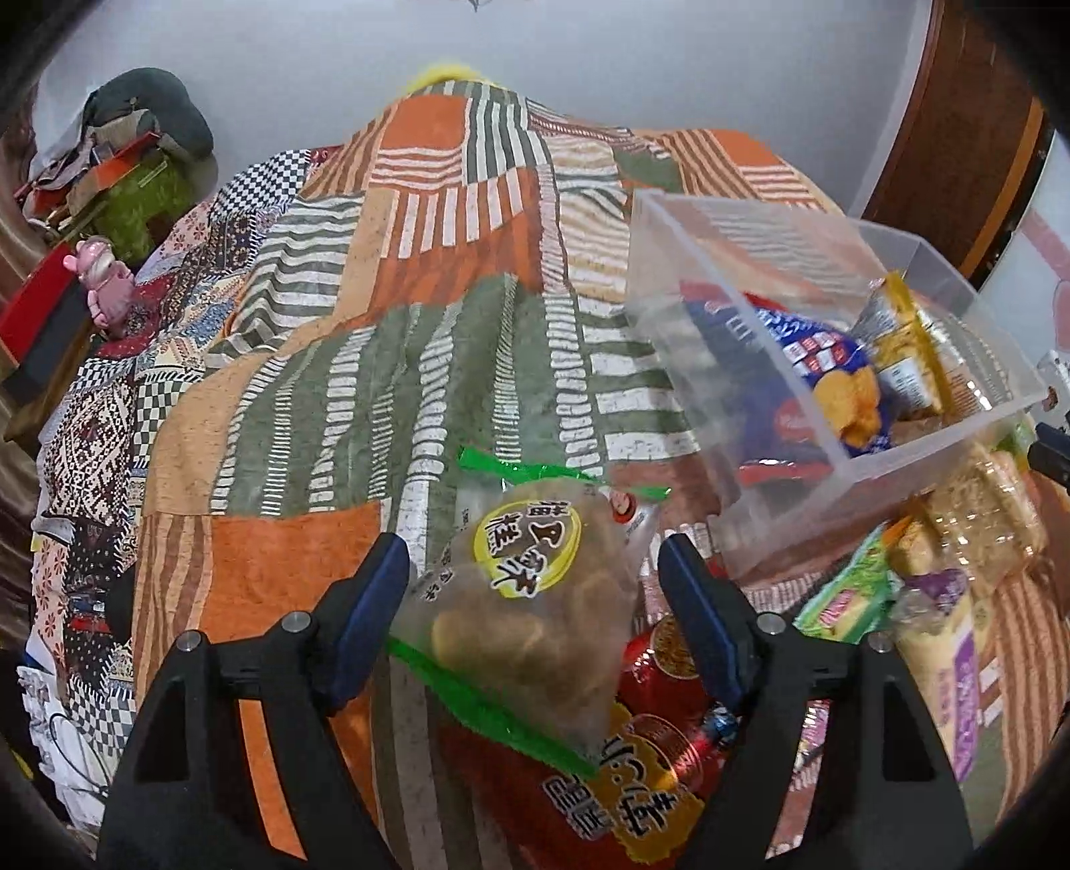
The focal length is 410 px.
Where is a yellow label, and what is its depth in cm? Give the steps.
Position in the image: (525, 547)
Endpoints: (473, 549), (577, 549)
Span in the image = 577 − 473 = 104 px
True span ≈ 2.7 cm
Depth = focal length × true span / span in the image = 410 × 2.7 / 104 = 10.6 cm
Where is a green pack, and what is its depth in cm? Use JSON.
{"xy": [850, 596], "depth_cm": 9.6}
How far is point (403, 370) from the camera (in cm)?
18.4
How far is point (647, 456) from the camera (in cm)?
17.4
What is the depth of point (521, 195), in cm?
37.2
